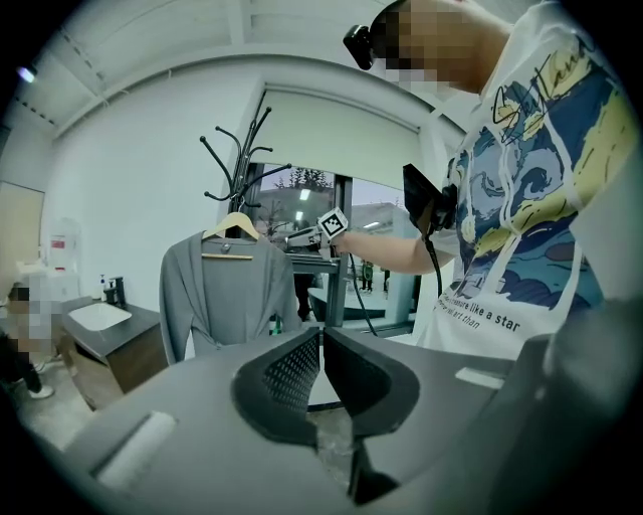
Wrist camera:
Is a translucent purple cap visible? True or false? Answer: False
